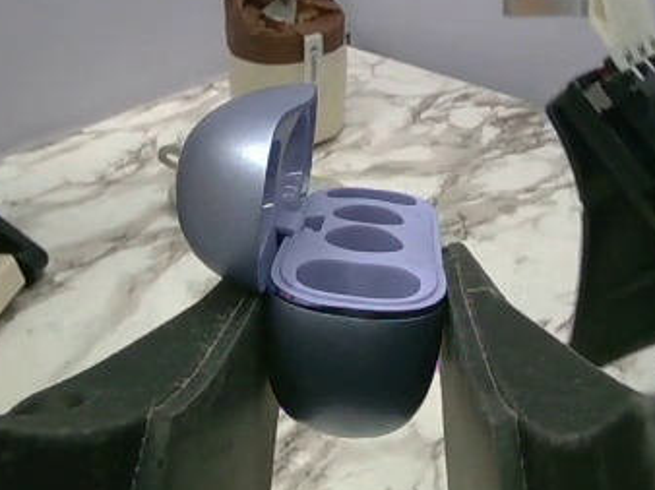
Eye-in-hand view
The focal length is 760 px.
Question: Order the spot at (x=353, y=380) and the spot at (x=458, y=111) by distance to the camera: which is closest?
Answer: the spot at (x=353, y=380)

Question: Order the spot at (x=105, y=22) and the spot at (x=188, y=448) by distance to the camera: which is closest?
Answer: the spot at (x=188, y=448)

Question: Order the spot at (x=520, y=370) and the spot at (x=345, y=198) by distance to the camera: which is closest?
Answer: the spot at (x=520, y=370)

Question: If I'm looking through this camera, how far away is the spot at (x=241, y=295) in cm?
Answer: approx. 11.6 cm

